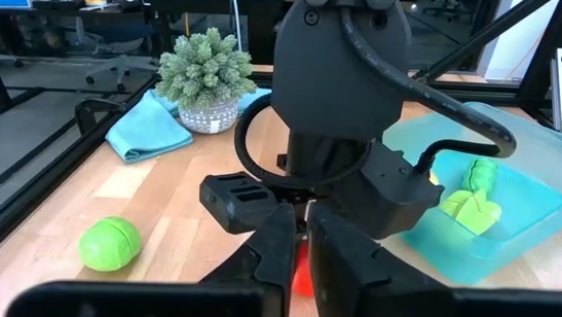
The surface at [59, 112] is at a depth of 2.343 meters.
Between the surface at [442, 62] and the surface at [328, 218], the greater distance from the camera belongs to the surface at [442, 62].
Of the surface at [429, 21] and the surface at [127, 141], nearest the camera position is the surface at [127, 141].
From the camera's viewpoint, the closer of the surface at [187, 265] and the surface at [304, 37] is the surface at [304, 37].
